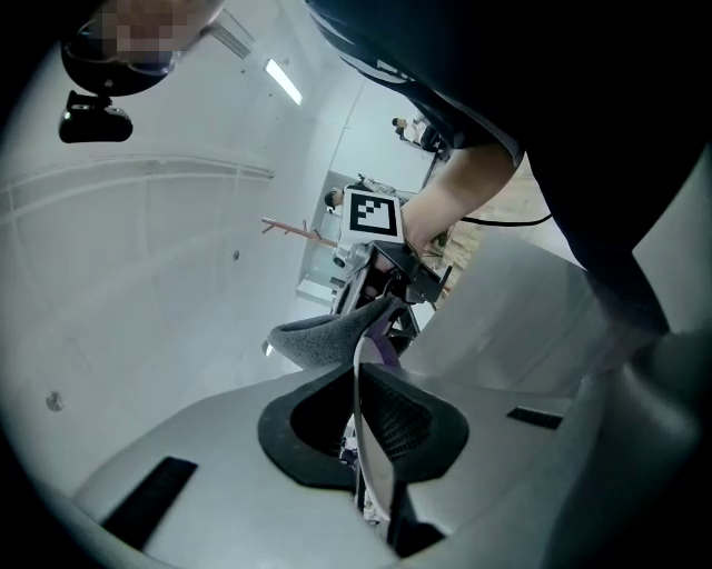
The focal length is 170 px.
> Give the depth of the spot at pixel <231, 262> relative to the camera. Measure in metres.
3.40 meters
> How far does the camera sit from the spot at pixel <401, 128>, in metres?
2.86 meters
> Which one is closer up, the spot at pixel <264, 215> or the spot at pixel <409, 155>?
the spot at pixel <409, 155>
